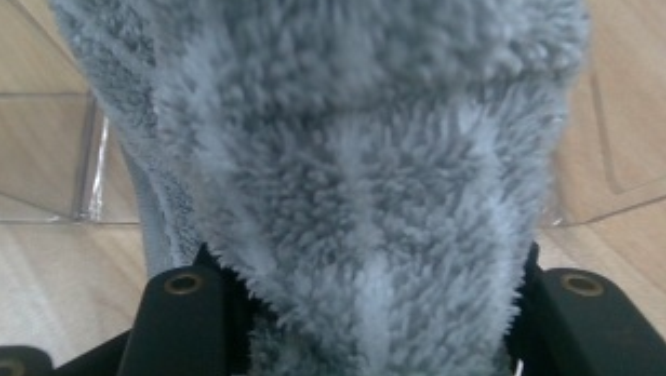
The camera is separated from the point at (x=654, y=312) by 0.148 metres.
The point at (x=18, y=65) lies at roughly 0.162 metres from the camera.
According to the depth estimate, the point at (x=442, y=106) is 0.061 metres from the camera.
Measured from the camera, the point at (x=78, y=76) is 0.162 metres away.
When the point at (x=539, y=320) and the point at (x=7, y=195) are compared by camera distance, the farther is the point at (x=7, y=195).
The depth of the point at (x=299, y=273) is 0.070 metres.
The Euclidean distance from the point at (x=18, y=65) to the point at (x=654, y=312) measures 0.227 metres.
